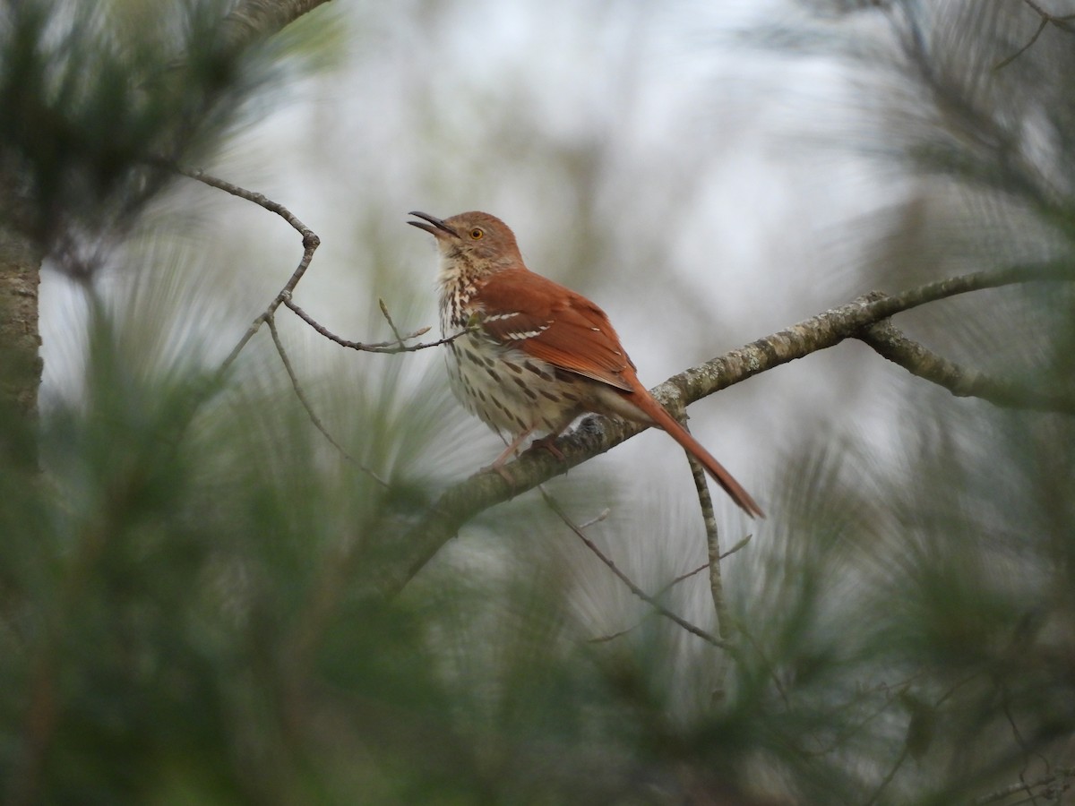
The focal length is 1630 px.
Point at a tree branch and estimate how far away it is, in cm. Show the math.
Position in the image: (674, 402)
Edge pixels: (378, 579), (1061, 262)
Apparent span = √((1061 - 378)² + (579 - 262)²) = 753 px
True span ≈ 39.1 cm
Distance from the camera = focal length · true span / apparent span = 1630 · 39.1 / 753 = 84.6 cm
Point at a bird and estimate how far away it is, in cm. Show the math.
Position in the image: (537, 346)
Edge pixels: (410, 224), (762, 517)
Apparent span = √((762 - 410)² + (517 - 224)²) = 458 px
True span ≈ 26.4 cm
Distance from the camera = focal length · true span / apparent span = 1630 · 26.4 / 458 = 94.0 cm
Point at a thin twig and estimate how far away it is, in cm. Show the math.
Position in the image: (710, 544)
Edge pixels: (684, 418), (727, 639)
Apparent span = √((727 - 684)² + (639 - 418)²) = 225 px
True span ≈ 10.3 cm
Distance from the camera = focal length · true span / apparent span = 1630 · 10.3 / 225 = 74.6 cm
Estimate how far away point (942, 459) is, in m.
0.556
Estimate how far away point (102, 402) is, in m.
0.468
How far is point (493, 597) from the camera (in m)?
0.487
